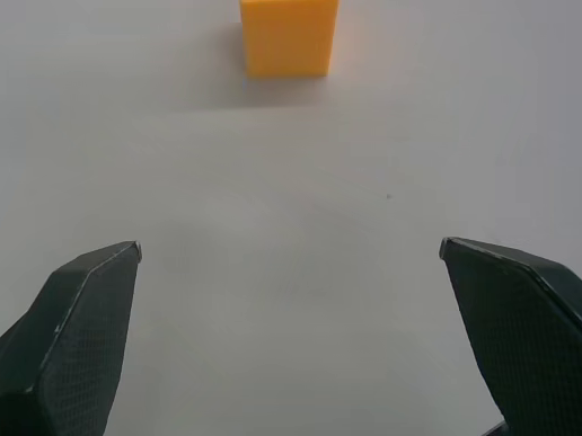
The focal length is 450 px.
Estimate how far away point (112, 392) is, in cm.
7.8
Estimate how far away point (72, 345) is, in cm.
6.4
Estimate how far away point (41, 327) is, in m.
0.062
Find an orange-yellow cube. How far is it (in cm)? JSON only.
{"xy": [290, 12], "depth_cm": 14.1}
